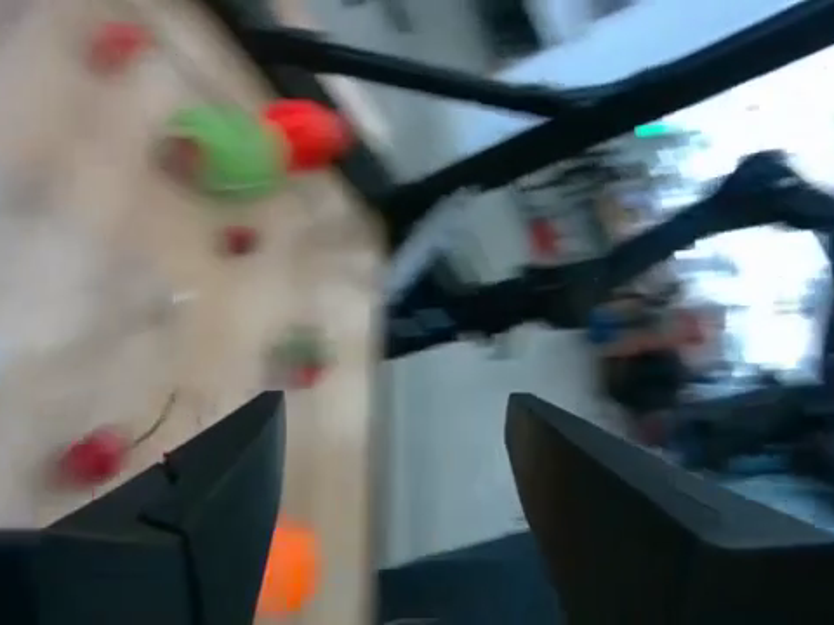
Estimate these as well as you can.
**Question:** What's the grasp width for the red cherry seen at column 92, row 460? In cm, please. Tell me briefly.
**Answer:** Approximately 2.2 cm.

**Question:** Next: overall length of the red cherry seen at column 92, row 460. In cm, please. Tell me briefly.
**Answer:** I'd guess 3.2 cm.

